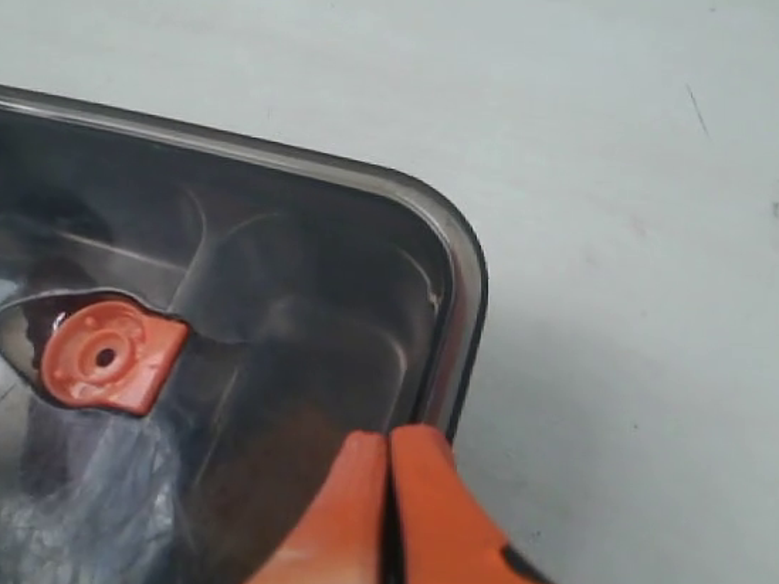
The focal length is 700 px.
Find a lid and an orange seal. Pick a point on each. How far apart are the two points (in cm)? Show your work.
Lid: at (128, 325), depth ≈ 21.6 cm
Orange seal: at (109, 356), depth ≈ 21.2 cm
Gap in the image plane ≈ 1.0 cm
Depth gap = 21.6 - 21.2 = 0.4 cm
Total distance = √(gap in the image plane² + depth gap²) = √(1.0² + 0.4²) = 1.1 cm
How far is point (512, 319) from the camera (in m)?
0.273
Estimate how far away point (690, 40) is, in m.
0.331
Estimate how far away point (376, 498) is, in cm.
9.2
